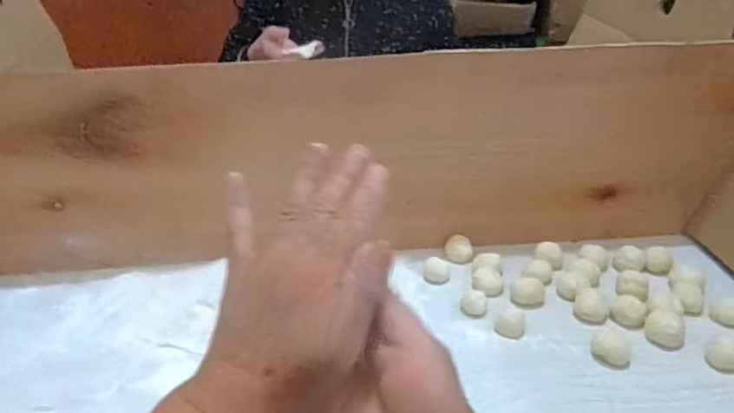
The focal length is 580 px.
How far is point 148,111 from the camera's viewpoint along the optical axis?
53.9cm

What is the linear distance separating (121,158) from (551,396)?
46.1cm

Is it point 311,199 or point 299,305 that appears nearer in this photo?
point 299,305

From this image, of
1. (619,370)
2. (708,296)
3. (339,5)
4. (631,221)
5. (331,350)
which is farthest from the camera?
(339,5)

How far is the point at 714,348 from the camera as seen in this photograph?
19.61 inches

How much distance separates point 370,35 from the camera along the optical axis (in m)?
1.15

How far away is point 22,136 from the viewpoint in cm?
55.4

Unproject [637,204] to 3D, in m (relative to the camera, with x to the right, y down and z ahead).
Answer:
(0.302, -0.002, 0.644)

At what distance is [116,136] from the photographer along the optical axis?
0.56 metres

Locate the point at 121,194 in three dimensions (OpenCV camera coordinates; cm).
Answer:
(-25.7, -1.2, 60.4)

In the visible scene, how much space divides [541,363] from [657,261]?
194 millimetres

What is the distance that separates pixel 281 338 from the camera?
29.0 cm

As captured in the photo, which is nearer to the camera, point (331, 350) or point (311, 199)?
point (331, 350)

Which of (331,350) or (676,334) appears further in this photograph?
(676,334)

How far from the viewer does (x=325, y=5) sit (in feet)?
3.67

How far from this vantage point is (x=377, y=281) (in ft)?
1.00

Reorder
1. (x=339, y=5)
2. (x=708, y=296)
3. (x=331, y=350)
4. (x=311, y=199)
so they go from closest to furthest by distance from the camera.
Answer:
(x=331, y=350) < (x=311, y=199) < (x=708, y=296) < (x=339, y=5)

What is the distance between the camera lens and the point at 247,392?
28.1 centimetres

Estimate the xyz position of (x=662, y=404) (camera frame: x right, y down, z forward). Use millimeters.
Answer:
(237, 159, 463)

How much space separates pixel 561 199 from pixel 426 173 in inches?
6.19

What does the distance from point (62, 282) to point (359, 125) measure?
365mm

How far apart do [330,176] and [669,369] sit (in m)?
0.35
